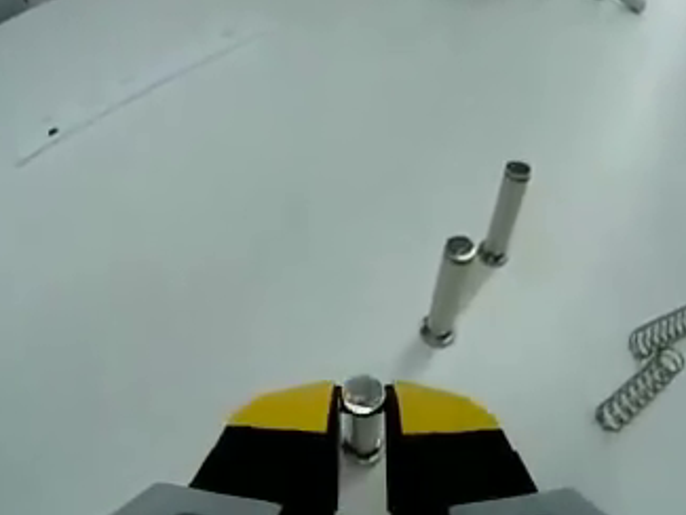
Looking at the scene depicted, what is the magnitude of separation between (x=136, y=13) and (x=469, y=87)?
1.585 feet

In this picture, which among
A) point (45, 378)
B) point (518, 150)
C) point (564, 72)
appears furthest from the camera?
point (564, 72)

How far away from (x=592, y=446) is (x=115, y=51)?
549mm

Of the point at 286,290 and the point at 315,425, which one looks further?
the point at 286,290

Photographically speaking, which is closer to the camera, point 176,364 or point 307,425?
point 307,425

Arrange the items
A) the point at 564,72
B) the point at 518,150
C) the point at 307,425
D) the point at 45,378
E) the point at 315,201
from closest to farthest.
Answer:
the point at 307,425
the point at 45,378
the point at 315,201
the point at 518,150
the point at 564,72

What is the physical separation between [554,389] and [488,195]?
0.417 feet

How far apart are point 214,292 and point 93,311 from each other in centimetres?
6.8

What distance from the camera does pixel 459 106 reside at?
321 mm

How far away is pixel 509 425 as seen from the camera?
0.550 ft

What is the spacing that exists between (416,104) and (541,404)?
0.786 feet

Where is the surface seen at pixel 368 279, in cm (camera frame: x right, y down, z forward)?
(1.2, 1.1, 22.0)

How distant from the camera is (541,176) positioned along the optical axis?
266mm

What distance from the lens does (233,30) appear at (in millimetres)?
441

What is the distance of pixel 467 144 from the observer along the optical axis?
0.951 ft

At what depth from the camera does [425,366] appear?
18.9 cm

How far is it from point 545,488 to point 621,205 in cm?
18.6

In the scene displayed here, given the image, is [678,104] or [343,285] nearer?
[343,285]

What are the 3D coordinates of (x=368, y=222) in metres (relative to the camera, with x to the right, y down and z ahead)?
(0.014, -0.019, 0.245)

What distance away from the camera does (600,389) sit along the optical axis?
0.563 ft

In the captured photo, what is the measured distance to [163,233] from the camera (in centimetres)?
24.3

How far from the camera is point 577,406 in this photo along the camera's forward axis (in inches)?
6.63

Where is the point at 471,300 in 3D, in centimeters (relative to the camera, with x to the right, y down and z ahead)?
(6.1, 2.2, 20.9)
